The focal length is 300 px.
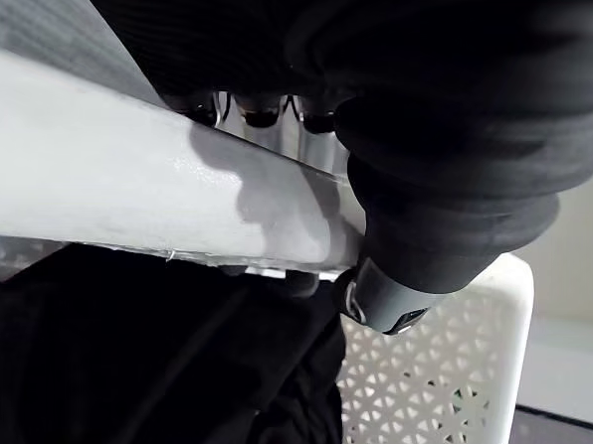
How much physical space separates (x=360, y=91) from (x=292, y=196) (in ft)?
0.105

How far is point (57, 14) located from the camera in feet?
1.922

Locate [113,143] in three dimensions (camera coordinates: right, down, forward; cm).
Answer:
(-3.9, -1.7, 6.6)

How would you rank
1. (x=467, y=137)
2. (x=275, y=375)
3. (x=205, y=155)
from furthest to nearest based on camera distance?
(x=275, y=375) > (x=205, y=155) > (x=467, y=137)

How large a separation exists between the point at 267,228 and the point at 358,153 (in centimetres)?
3.1

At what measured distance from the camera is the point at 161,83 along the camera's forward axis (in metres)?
0.104

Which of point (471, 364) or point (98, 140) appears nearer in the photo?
point (98, 140)

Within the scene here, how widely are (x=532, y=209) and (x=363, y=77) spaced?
0.141 feet

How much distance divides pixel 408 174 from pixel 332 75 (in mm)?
25

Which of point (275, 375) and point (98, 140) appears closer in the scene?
point (98, 140)

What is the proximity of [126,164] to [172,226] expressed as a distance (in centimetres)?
1.7

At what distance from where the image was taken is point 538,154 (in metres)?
0.050

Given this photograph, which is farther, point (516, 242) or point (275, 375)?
point (275, 375)

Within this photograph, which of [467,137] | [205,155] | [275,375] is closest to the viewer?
[467,137]

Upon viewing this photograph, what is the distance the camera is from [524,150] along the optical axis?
5.0cm

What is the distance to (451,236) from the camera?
0.210ft

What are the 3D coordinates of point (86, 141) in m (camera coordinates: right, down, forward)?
(-0.043, -0.016, 0.063)

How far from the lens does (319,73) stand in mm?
64

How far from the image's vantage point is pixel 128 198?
0.228ft

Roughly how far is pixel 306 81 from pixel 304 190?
0.028 m

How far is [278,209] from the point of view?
8.1 cm

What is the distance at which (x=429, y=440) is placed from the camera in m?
0.193

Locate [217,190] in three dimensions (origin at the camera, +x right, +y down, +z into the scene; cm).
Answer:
(-1.9, -0.8, 7.5)
